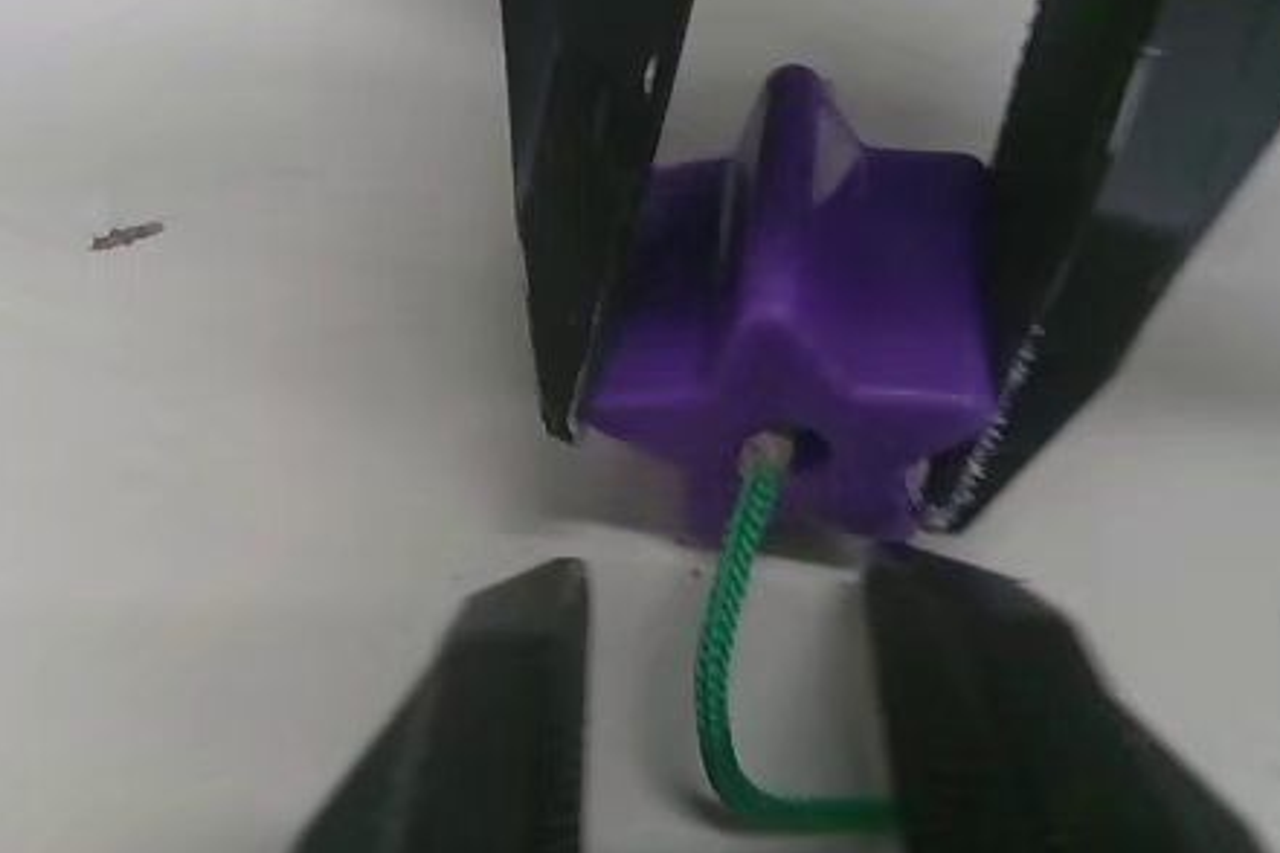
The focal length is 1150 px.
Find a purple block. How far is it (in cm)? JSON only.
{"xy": [796, 340], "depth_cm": 8.2}
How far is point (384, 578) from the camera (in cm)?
10.4
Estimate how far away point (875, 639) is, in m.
0.091
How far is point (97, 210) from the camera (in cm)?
12.8
